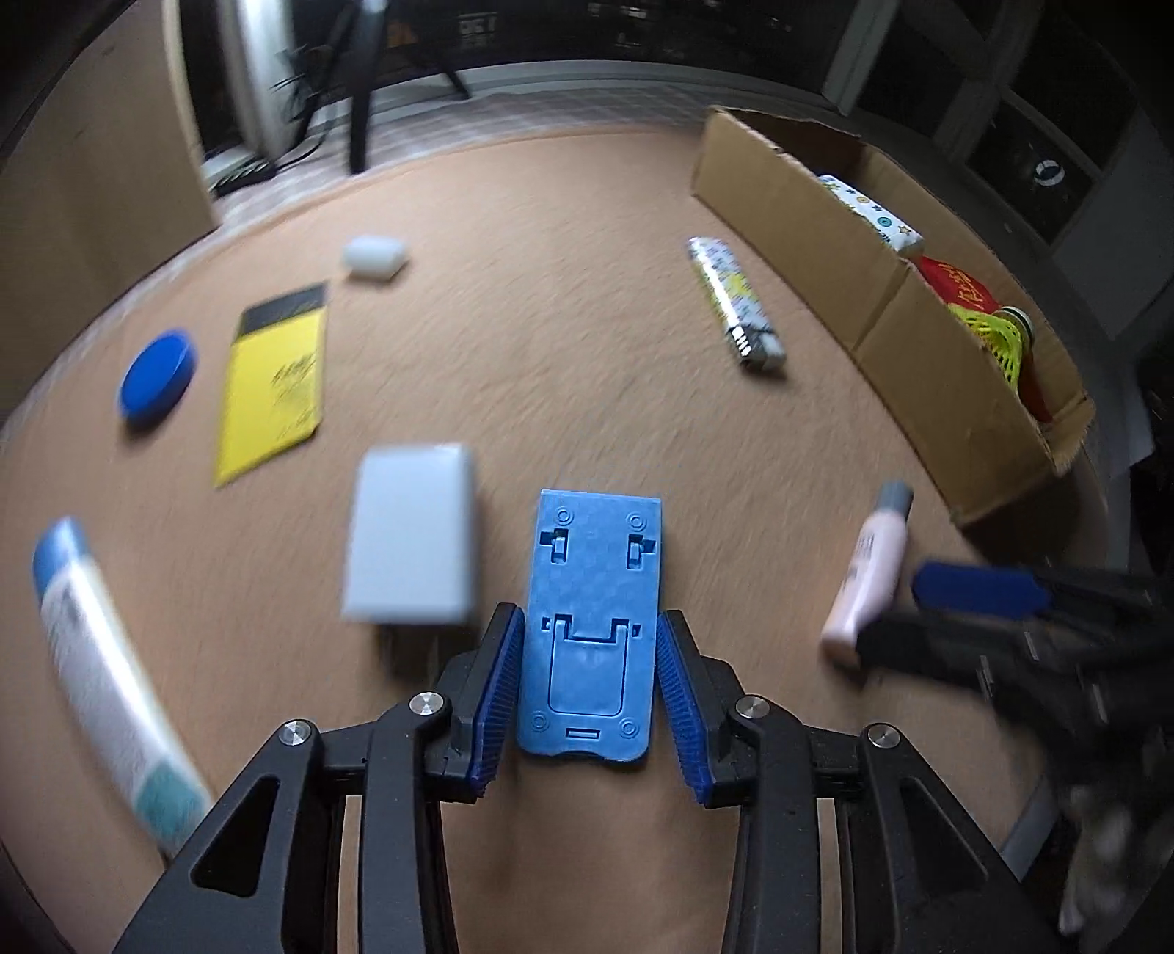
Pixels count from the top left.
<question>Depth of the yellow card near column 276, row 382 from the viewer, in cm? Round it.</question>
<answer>16 cm</answer>
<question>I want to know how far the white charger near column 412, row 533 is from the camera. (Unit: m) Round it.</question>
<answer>0.12 m</answer>
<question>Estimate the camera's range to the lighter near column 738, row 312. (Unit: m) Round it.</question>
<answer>0.19 m</answer>
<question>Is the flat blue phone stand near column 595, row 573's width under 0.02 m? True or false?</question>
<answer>false</answer>
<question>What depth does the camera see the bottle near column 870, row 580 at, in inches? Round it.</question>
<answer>5 in</answer>
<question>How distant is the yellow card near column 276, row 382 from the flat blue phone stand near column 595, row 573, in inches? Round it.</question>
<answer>6 in</answer>
